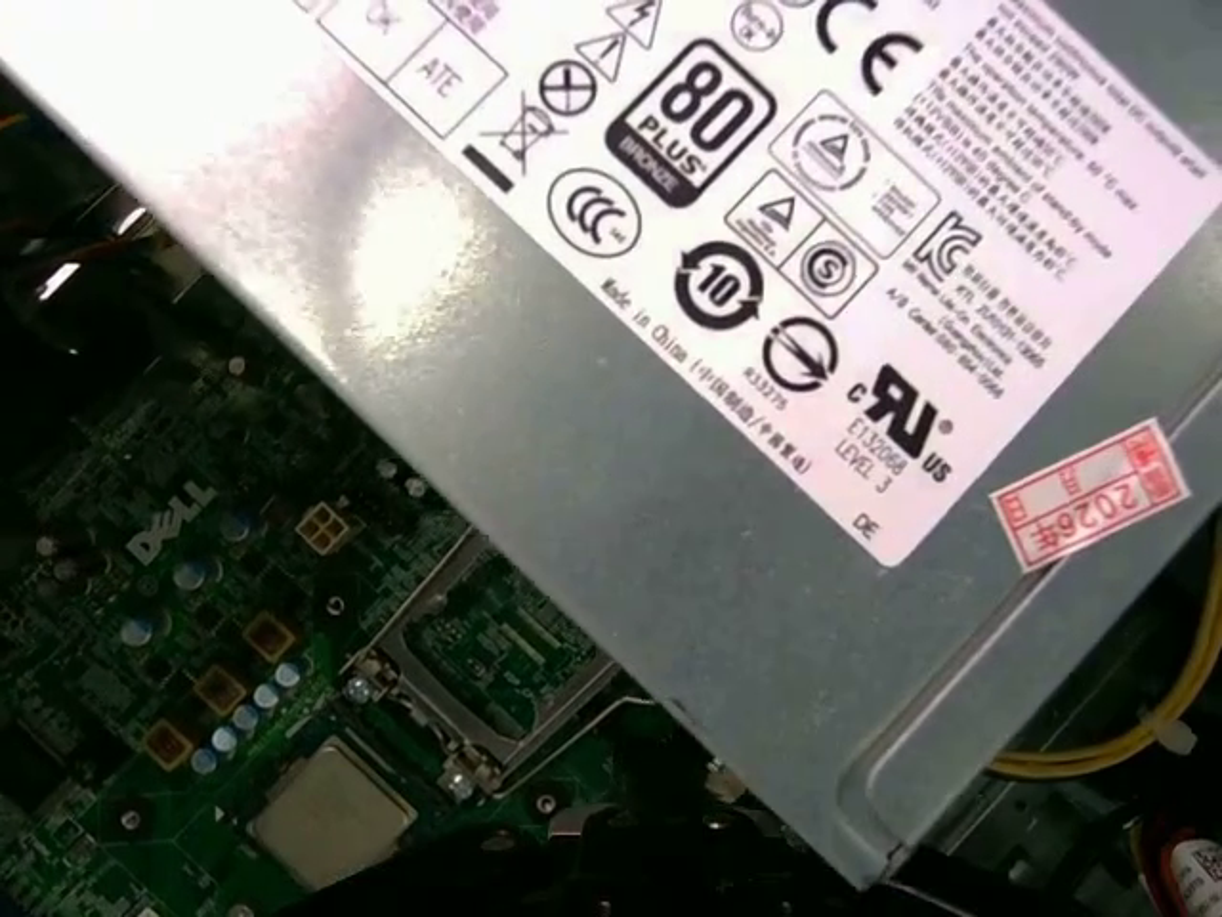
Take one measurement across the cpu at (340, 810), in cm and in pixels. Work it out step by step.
Real size ≈ 3.3 cm
Opposite edges: (285, 866), (377, 774)
Size in pixels = √((377 - 285)² + (866 - 774)²) = 130 px
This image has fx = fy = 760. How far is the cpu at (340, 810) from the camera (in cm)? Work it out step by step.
Distance from the camera = focal length × real size / size in pixels = 760 × 3.3 / 130 = 19.3 cm
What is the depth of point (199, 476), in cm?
19.6
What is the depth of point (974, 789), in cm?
20.8
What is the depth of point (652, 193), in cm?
5.9
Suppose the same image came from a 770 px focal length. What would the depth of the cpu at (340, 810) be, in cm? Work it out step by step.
Distance from the camera = focal length × real size / size in pixels = 770 × 3.3 / 130 = 19.5 cm
